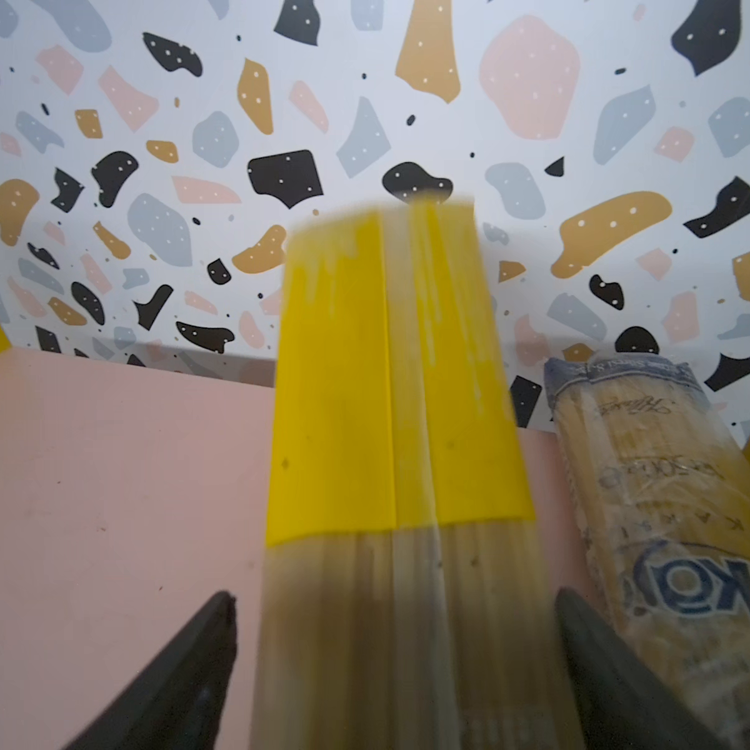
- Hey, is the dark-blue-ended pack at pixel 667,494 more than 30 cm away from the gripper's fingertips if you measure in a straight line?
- no
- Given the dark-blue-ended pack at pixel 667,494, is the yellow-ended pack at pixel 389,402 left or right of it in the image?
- left
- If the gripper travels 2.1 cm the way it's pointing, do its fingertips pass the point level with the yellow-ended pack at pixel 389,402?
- no
